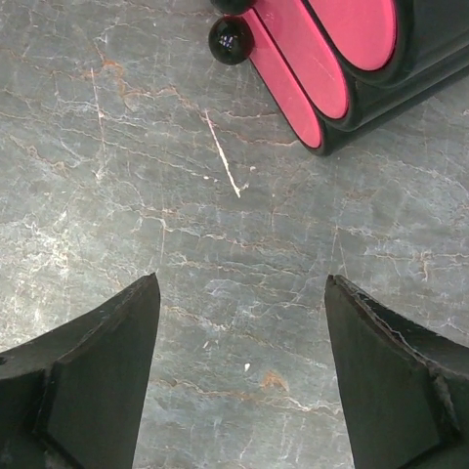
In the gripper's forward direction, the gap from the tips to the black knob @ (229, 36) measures 0.189m.
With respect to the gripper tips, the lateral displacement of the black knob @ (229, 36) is 0.009m to the left.
